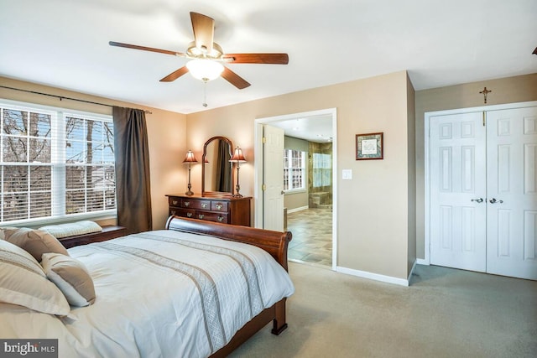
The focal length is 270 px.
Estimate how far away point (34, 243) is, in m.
1.62
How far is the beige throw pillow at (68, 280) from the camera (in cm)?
124.2
